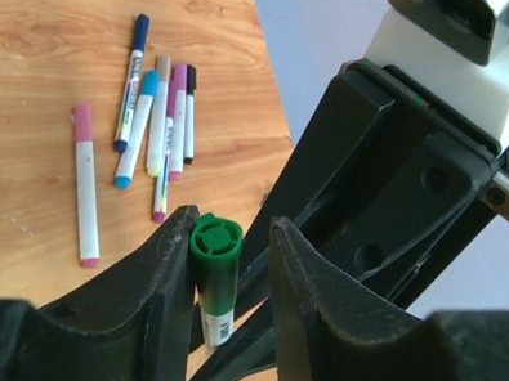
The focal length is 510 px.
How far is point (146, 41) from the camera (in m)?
0.477
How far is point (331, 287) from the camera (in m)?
0.090
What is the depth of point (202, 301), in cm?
14.0
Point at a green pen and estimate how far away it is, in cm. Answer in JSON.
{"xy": [217, 237], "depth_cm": 12.0}
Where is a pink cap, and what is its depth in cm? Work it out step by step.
Location: (85, 130)
Edge pixels: (84, 104), (84, 140)
Span in pixels = 140 - 104 = 36 px
Actual span: about 2.8 cm
Distance from the camera = focal length * actual span / span in pixels = 510 * 2.8 / 36 = 39.7 cm
